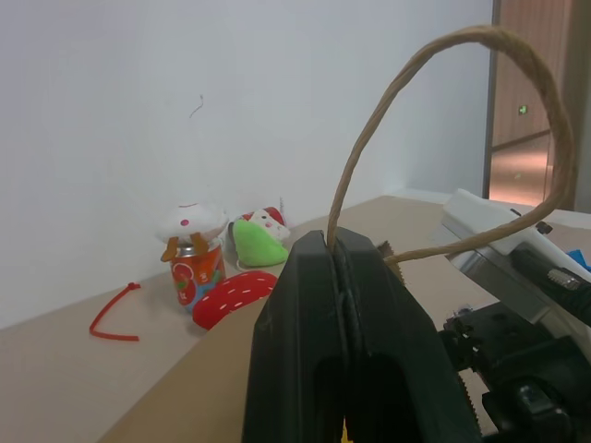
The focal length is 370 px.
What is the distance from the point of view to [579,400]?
133 millimetres

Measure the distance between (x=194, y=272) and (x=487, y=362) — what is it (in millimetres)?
327

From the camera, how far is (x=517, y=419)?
138mm

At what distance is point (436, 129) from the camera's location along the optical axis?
0.895 metres

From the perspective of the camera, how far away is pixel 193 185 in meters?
0.558

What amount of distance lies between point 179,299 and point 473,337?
34.9 centimetres

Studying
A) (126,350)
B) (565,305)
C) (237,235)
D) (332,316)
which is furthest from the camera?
(237,235)

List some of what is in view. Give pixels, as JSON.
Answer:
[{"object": "red cord", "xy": [118, 337]}]

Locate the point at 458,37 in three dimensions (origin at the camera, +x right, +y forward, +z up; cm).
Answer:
(3.1, 6.9, 3.6)

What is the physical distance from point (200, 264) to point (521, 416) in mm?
338

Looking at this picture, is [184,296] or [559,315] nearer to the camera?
[559,315]

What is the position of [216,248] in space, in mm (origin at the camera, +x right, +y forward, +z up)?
(-92, 425, -29)

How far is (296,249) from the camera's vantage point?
0.268ft

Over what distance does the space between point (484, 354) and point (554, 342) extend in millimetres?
26

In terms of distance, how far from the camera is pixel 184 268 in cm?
41.2

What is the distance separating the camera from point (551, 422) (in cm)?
13.2

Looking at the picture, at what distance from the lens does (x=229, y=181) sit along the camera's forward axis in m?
0.595

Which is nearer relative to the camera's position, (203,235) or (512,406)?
(512,406)
